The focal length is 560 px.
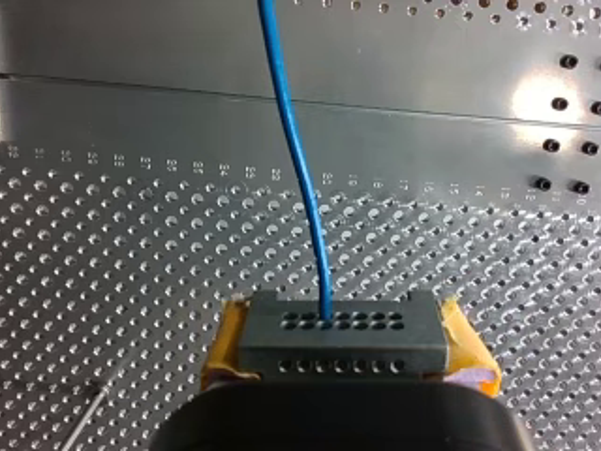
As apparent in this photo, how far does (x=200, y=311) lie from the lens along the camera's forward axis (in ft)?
1.561

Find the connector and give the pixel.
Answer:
(340, 342)

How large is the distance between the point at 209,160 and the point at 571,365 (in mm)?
351

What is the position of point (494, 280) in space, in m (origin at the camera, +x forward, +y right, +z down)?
(0.456, 0.160, 0.046)

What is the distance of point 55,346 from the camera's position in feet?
1.616

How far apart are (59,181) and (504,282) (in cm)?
36.3

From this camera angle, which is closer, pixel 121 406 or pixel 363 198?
pixel 363 198

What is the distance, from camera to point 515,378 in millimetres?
483

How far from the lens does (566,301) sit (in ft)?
1.506

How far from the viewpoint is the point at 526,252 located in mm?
448

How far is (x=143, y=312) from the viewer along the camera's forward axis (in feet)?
1.578

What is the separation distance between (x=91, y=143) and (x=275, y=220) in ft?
0.491

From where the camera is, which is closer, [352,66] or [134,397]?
[352,66]

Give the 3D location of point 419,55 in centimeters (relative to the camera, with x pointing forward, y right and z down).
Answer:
(41.0, 8.7, -12.3)

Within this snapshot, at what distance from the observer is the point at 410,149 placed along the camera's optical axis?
430 millimetres

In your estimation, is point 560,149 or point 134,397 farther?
point 134,397

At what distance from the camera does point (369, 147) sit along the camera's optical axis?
1.414 feet

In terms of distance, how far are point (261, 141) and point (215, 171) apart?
0.044 m
